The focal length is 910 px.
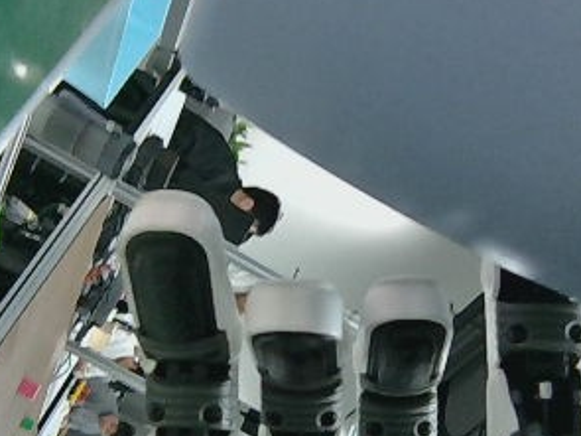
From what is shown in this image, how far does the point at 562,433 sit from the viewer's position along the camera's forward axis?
0.517 feet

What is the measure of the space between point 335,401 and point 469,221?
80 millimetres

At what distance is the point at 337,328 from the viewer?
0.20 meters

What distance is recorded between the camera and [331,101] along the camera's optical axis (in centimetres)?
12.6

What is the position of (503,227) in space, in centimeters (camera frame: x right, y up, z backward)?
(3.0, -0.1, -12.9)

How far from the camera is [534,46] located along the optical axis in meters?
0.11

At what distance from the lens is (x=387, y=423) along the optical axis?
7.70 inches

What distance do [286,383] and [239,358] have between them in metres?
0.01

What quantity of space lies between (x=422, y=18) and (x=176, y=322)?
83 millimetres

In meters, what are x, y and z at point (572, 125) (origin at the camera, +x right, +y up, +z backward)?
(0.035, 0.012, -0.115)

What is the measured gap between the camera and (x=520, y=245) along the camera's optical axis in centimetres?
13.1

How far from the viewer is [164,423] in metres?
0.18

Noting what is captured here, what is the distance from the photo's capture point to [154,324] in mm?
174

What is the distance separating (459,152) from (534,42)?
0.058 feet

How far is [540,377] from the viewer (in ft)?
0.52

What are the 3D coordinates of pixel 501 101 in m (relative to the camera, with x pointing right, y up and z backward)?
(0.027, 0.015, -0.116)
